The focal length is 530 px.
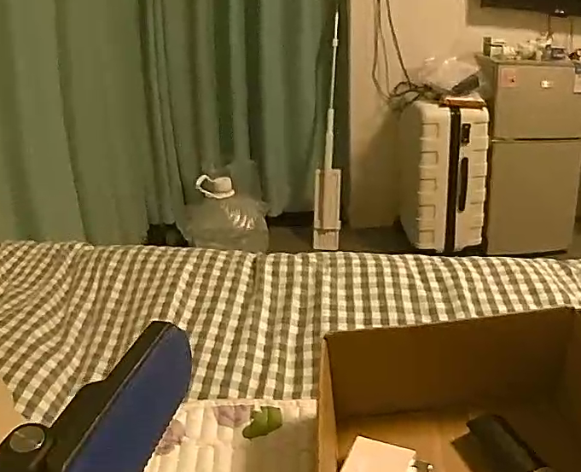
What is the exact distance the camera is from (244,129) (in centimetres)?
232.4

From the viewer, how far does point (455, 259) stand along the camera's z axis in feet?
2.125

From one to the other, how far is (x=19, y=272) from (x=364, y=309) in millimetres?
474

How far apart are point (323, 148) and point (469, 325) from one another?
1.933 metres

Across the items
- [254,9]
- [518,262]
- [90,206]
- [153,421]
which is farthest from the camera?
[254,9]

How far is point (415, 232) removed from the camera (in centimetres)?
202.2

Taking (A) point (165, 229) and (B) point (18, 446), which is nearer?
(B) point (18, 446)

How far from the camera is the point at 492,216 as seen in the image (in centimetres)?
194.7

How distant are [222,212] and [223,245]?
0.106 m

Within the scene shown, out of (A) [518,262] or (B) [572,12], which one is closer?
(A) [518,262]

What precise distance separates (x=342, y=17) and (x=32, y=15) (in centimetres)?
131.0

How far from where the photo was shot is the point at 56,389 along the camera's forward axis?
17.96 inches

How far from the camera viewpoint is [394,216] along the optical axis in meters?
2.365

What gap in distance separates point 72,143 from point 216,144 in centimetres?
87.6

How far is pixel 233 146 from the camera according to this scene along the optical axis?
2.348 m

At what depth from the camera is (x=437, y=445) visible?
41.7cm

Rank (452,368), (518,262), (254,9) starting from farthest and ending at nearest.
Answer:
1. (254,9)
2. (518,262)
3. (452,368)

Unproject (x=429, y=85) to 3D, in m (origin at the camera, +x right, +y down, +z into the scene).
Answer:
(0.534, -0.586, 1.942)

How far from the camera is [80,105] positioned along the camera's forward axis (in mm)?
1612

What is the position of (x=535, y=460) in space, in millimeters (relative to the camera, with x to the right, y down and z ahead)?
(190, 191, 371)

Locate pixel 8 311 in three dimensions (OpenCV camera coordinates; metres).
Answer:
(-0.349, 0.099, 0.575)

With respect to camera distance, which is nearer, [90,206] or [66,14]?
[66,14]

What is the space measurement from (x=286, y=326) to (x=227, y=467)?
0.191m
